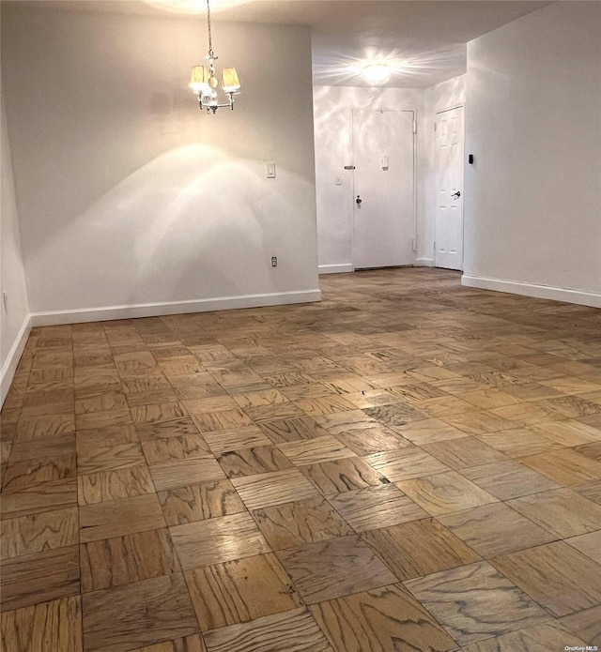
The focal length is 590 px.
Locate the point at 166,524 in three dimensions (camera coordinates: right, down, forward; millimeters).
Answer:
(-337, 501, 1492)

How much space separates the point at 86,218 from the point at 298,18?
2215mm

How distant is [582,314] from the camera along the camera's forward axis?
405 centimetres

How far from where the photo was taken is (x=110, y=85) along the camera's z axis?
439 centimetres

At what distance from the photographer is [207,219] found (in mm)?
4770

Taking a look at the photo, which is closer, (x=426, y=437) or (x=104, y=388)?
(x=426, y=437)

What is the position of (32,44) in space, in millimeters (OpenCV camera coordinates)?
(-1888, -1984, 4172)

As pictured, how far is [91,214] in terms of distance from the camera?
4477 millimetres

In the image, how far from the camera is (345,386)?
2.62 m

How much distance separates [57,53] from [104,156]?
2.47 ft

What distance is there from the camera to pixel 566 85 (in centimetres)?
438

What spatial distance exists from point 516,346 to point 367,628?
2.43m

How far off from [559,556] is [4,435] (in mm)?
1876

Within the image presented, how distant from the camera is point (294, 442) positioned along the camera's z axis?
2.01 metres

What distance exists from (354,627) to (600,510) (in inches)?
29.7

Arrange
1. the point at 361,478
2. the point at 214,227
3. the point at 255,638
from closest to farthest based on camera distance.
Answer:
the point at 255,638
the point at 361,478
the point at 214,227

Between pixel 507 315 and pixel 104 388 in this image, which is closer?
pixel 104 388

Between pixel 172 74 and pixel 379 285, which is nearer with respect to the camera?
pixel 172 74

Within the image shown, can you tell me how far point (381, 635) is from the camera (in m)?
1.06

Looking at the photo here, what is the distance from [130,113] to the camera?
14.6 ft

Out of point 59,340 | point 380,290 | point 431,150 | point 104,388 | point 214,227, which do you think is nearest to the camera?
point 104,388

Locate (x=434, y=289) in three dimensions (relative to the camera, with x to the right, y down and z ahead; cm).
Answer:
(128, -35, 566)

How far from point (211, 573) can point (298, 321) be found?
305 centimetres
